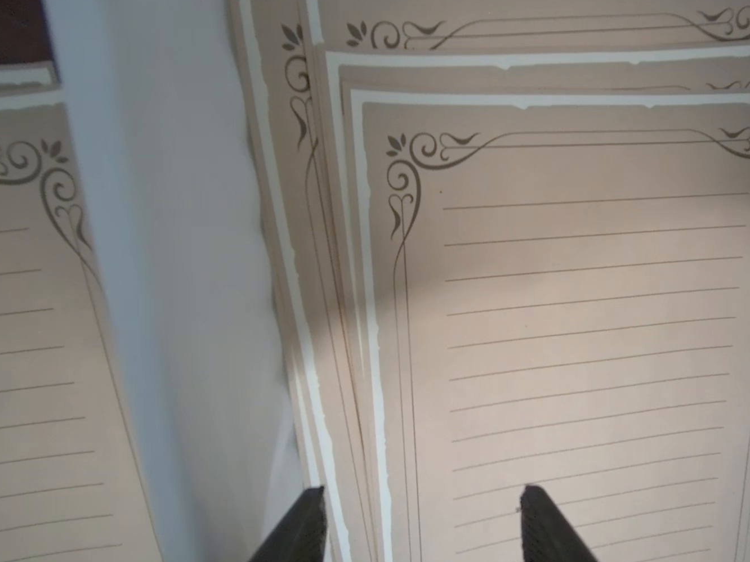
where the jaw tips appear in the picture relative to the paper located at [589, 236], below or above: below
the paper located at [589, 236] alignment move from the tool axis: 2.5 in right, 1.6 in up
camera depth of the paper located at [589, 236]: 5.7 in
